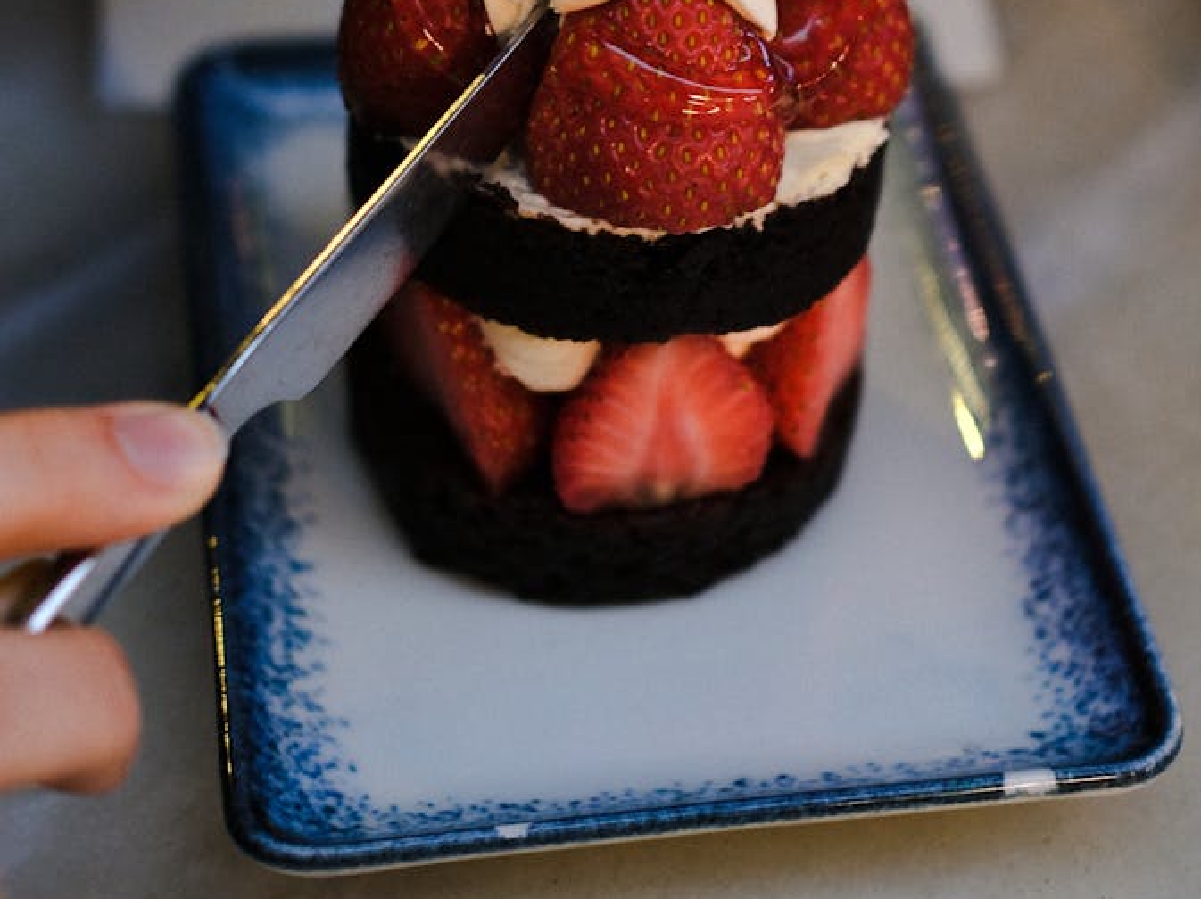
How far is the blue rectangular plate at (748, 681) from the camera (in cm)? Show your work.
Endpoints: (213, 669), (1165, 669)
Physical size ~ 13.5 cm
Size in the image = 1165 - 213 = 952 px
Focal length ~ 3750 px
Distance from the camera = focal length * physical size / size in the image = 3750 * 13.5 / 952 = 53.2 cm
